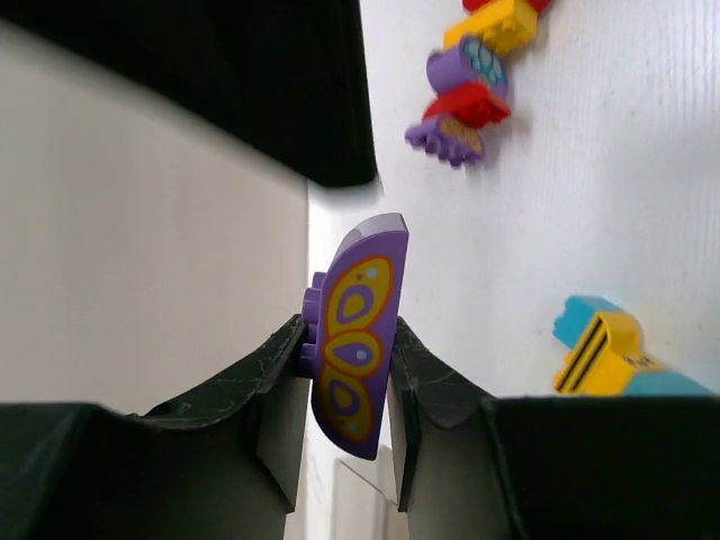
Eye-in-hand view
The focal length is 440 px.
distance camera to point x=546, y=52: 33cm
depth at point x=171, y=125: 47cm
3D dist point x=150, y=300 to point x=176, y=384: 10cm
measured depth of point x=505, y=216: 36cm
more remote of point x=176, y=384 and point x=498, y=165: point x=176, y=384
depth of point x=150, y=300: 47cm
